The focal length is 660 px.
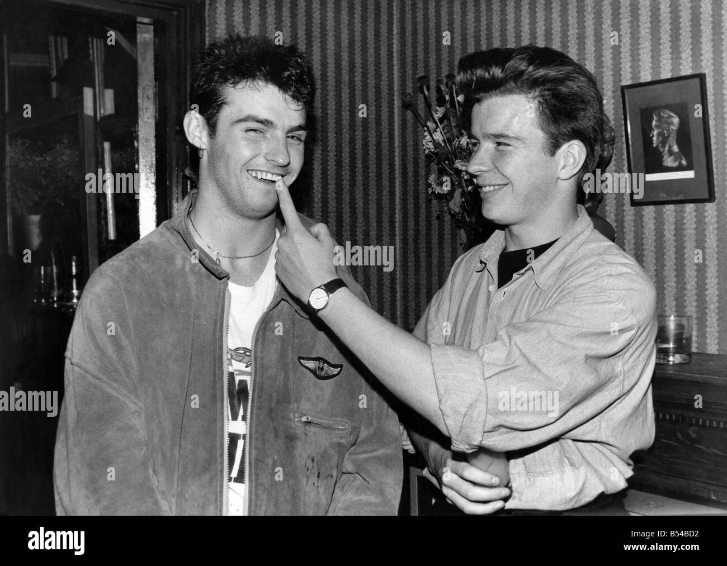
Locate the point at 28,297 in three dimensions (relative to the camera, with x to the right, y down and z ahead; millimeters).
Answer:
(-1569, 68, 3098)

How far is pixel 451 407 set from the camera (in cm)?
129

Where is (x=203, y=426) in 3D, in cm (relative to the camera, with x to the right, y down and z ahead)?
(-35, 31, 145)

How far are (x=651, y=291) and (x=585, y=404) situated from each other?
28 cm

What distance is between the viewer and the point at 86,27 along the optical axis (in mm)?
2891

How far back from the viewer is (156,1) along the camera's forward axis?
252 centimetres

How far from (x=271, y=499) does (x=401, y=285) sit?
2023 mm

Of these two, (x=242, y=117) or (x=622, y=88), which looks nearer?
(x=242, y=117)

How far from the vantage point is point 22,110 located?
2.90 metres

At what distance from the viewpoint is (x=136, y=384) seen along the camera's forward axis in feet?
4.64

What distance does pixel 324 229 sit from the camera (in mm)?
1568

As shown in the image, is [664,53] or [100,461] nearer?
[100,461]

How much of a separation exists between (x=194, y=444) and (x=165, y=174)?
1515 millimetres

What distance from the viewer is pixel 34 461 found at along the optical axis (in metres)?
3.06

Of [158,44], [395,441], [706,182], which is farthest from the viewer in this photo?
[158,44]

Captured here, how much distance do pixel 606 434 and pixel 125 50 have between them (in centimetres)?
272

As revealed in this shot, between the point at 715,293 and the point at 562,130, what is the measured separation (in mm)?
1021

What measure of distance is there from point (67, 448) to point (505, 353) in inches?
36.2

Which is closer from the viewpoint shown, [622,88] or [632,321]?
[632,321]

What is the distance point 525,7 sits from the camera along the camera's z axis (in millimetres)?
2777

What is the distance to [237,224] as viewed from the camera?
1648 millimetres

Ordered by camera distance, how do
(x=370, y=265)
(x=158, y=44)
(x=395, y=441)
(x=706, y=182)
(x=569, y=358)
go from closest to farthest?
(x=569, y=358) → (x=395, y=441) → (x=706, y=182) → (x=158, y=44) → (x=370, y=265)

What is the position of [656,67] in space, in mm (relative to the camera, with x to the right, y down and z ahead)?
(1036, -760, 2334)
